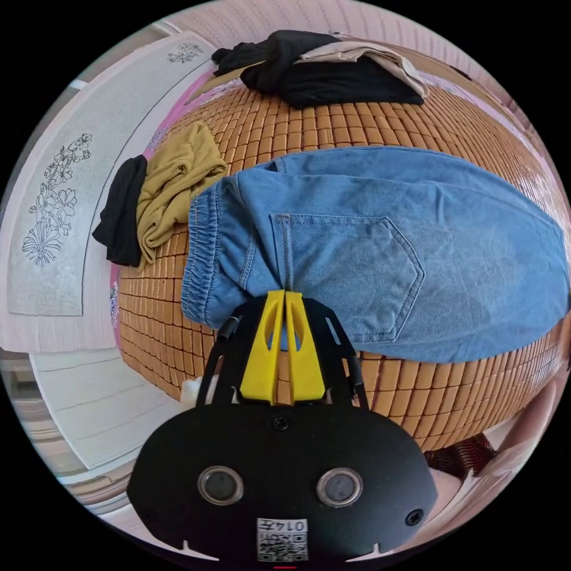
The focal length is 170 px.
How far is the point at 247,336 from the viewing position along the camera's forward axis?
8.3 cm

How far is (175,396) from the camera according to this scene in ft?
0.830

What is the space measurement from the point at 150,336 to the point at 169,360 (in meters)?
0.078

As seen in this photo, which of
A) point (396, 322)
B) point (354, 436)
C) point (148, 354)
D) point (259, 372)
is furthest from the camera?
point (148, 354)

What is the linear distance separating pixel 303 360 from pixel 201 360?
8.94 inches

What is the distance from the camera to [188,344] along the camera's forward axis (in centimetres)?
24.1

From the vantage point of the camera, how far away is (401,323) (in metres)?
0.140

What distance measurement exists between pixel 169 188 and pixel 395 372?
0.418 m

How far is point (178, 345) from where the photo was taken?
0.247m

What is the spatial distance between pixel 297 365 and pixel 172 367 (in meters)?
0.308

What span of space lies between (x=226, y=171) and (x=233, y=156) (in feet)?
0.137

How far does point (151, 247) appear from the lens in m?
0.244

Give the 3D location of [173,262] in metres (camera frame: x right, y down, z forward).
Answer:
(-0.203, -0.050, 0.255)

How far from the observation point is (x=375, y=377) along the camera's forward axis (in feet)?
0.531

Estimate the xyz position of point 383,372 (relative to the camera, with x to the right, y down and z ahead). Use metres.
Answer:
(0.108, 0.093, 0.160)

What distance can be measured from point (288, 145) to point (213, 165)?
125 millimetres

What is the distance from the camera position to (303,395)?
0.197 ft

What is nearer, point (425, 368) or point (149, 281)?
point (425, 368)

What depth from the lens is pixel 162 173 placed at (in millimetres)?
199

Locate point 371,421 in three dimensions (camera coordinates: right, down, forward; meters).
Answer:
(0.029, 0.046, 0.044)

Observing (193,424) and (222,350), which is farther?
(222,350)

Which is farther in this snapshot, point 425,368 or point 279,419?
point 425,368

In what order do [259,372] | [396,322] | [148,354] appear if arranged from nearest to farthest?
[259,372] → [396,322] → [148,354]
